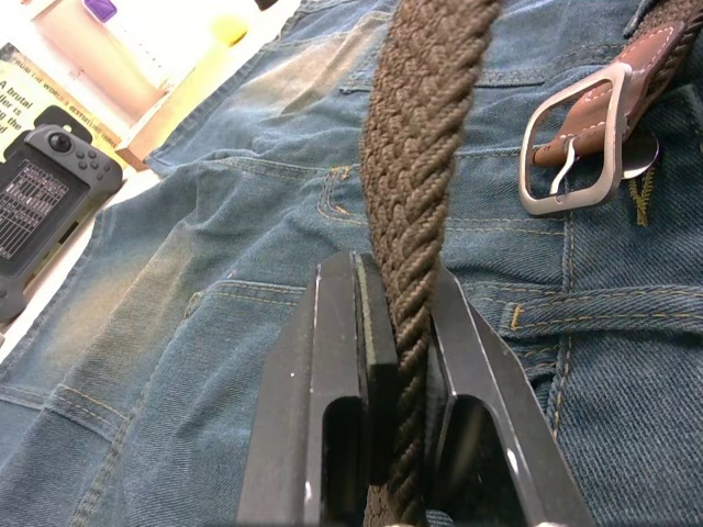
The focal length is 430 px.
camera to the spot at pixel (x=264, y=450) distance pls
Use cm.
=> 5.3cm
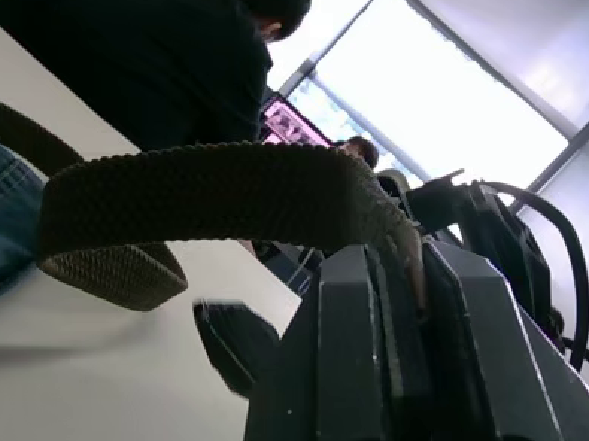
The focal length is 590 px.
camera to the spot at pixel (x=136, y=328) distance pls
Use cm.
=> 38.5cm
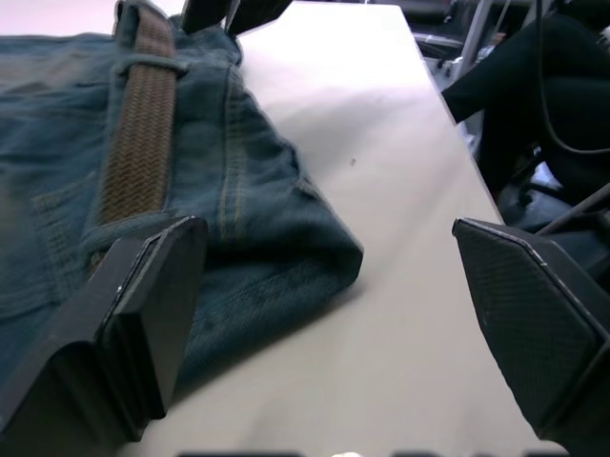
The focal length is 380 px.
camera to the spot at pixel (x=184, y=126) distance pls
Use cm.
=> 26.4cm
